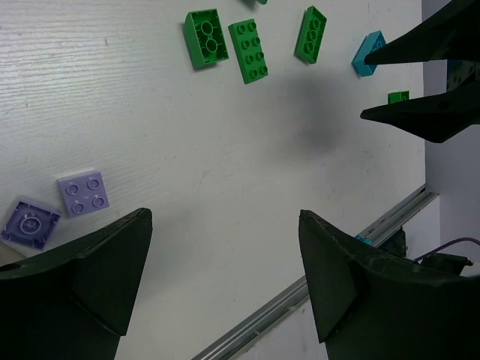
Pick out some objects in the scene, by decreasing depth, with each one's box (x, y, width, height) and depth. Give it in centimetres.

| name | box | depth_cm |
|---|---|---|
| green toy brick | [294, 6, 33, 58] | 38.6 |
| green toy brick | [229, 19, 39, 65] | 32.6 |
| green toy brick | [184, 9, 45, 60] | 28.4 |
| blue toy brick | [57, 171, 53, 47] | 24.0 |
| blue toy brick | [0, 197, 62, 53] | 22.1 |

